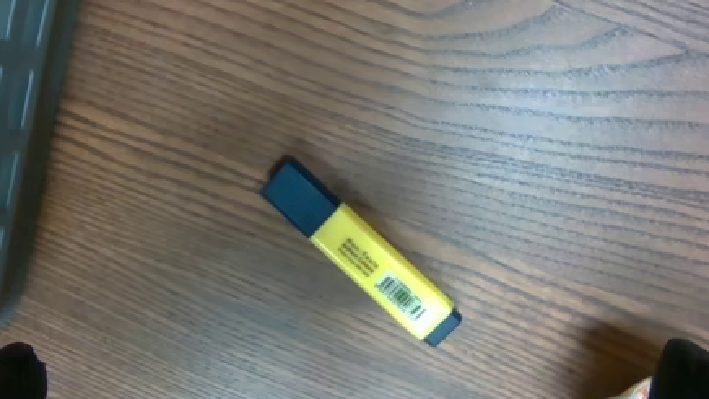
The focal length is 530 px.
Q: distance from camera to the spot at [537, 398]?
A: 11.0 inches.
Q: Give me the depth of the spot at [283, 52].
A: 10.1 inches.
Q: how far away is the spot at [537, 398] from the spot at [678, 77]
A: 6.7 inches.
